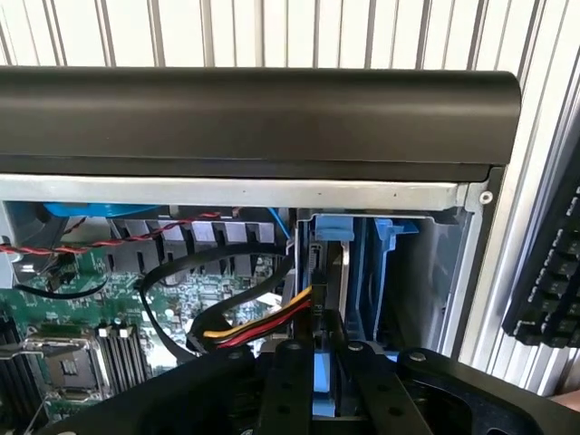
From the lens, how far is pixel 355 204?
135mm

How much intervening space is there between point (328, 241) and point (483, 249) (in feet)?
0.208

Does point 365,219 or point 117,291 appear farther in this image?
point 117,291

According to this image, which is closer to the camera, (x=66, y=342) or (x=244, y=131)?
(x=244, y=131)

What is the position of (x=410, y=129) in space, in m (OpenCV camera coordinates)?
(0.042, -0.032, 0.124)

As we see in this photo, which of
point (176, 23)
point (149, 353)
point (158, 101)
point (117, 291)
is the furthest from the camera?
point (149, 353)

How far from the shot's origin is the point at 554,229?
30.0 centimetres

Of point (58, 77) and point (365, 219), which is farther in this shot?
point (365, 219)

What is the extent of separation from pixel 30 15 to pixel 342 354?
13.18 inches

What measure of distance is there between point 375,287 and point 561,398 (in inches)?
13.42

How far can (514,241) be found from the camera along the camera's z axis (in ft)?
1.081

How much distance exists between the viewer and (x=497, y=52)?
0.884ft

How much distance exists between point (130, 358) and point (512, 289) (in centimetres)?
39.3

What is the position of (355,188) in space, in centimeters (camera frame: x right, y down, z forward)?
(2.5, -1.2, 13.3)

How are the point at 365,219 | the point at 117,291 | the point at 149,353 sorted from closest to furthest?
1. the point at 365,219
2. the point at 117,291
3. the point at 149,353

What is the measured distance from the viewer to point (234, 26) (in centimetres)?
27.0

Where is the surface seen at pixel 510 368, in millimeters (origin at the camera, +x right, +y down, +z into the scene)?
(240, 160, 384)

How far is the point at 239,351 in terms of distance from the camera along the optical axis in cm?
10.2

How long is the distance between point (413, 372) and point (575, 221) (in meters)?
0.279

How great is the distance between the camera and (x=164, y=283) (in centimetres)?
33.3

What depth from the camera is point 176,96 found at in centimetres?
12.5

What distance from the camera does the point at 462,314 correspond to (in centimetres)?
15.3

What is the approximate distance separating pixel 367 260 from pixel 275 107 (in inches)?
4.76
